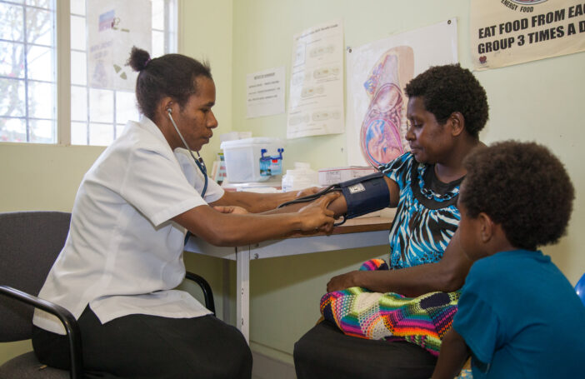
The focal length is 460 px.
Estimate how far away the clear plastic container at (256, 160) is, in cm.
228.3
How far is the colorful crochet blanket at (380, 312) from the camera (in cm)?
107.5
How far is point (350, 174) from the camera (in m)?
1.84
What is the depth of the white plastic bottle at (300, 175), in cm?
201.2
